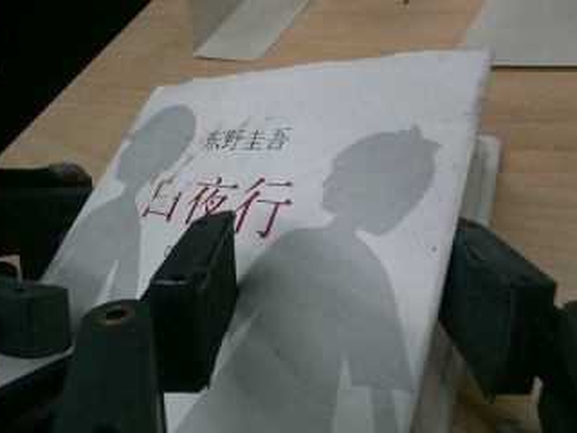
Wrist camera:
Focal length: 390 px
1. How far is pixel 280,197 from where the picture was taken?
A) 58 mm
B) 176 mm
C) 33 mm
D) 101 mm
D)
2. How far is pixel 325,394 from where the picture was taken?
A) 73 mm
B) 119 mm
A)
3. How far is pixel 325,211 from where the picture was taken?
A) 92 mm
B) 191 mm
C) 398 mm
A)
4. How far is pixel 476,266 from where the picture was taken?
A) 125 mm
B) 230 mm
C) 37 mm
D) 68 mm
D)
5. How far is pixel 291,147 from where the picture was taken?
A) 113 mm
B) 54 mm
A)
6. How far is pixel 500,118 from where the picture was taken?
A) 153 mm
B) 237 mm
A)
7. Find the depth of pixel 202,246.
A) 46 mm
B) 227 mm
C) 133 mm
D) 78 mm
D)
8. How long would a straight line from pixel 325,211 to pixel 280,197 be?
14 mm
